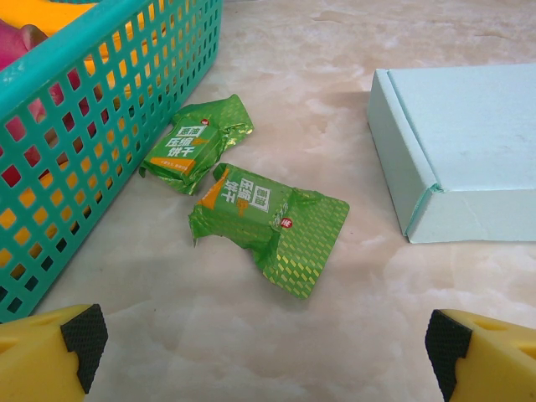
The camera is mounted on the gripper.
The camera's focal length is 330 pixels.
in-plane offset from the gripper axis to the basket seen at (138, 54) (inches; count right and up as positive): (-3, 3)
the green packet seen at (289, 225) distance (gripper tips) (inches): 3
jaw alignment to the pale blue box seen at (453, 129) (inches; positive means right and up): (4, 1)
